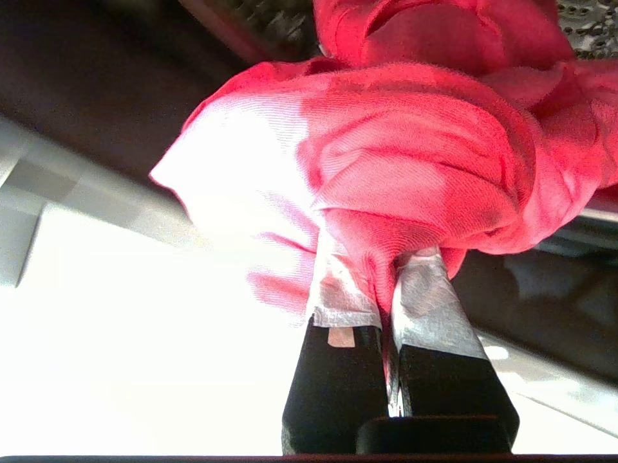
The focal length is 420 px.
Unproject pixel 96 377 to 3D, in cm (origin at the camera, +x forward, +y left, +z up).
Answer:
(79.1, 38.4, -26.7)

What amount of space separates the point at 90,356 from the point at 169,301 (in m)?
0.19

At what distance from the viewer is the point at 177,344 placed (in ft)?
2.50

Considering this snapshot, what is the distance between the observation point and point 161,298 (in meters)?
0.78

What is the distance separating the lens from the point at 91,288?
2.683 ft

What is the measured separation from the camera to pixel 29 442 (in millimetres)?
814

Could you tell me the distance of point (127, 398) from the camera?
2.527 ft

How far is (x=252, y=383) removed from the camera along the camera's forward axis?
71.3cm

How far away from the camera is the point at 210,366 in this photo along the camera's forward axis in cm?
73.9

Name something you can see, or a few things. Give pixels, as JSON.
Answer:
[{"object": "red garment", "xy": [414, 148]}]

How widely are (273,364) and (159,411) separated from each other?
22.5cm

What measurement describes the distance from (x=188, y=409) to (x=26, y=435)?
1.079 feet

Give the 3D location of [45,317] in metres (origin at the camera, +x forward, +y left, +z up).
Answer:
(0.836, 0.501, -0.166)

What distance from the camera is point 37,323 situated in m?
0.84

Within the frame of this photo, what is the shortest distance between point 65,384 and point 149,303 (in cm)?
21.5
